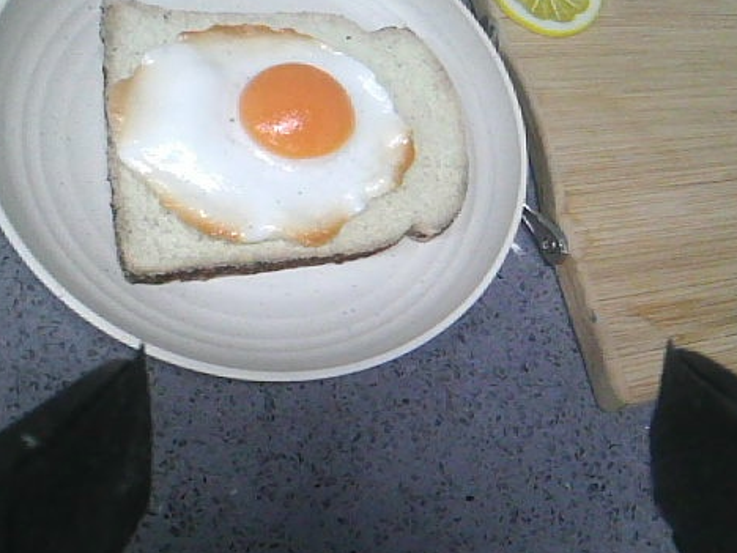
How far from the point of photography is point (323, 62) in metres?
0.288

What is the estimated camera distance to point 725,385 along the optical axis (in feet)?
0.292

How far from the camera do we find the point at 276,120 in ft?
0.897

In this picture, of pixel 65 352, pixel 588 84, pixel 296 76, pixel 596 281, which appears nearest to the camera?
pixel 65 352

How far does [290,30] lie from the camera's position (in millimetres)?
293

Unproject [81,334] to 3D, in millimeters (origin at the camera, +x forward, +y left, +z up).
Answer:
(260, 94, -19)

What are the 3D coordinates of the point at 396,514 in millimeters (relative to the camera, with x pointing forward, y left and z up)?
(267, -9, -80)

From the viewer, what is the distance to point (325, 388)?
27.6 cm

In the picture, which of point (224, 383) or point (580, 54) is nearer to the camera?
point (224, 383)

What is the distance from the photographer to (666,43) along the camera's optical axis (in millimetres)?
361

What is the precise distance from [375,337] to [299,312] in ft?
0.094

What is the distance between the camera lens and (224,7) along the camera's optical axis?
31.4 cm

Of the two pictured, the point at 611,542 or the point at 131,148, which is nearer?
the point at 131,148

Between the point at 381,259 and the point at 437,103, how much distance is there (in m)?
0.068

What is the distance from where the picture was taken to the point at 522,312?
0.309 m

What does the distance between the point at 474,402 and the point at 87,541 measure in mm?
212

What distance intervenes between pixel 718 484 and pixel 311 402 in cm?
19.5

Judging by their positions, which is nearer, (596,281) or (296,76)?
(296,76)

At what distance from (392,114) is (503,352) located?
10.1 centimetres

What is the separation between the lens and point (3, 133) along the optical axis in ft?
0.845

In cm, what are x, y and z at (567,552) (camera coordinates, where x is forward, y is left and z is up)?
(27.9, -7.1, -9.7)

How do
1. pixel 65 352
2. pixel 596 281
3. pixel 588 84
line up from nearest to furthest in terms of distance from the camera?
1. pixel 65 352
2. pixel 596 281
3. pixel 588 84

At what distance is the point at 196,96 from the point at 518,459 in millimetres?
174
